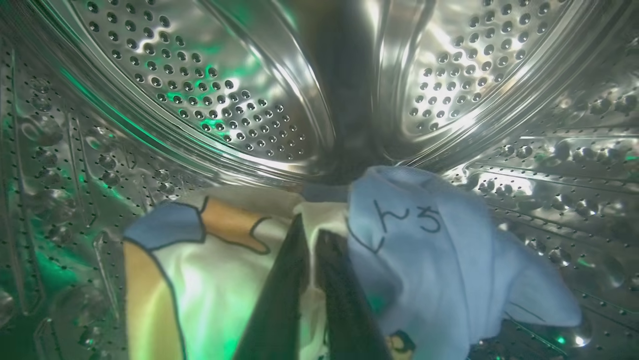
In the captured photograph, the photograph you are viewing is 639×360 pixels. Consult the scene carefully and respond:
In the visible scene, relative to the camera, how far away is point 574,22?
182mm

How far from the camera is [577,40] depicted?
18.3 cm

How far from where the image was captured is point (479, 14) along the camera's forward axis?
0.646ft
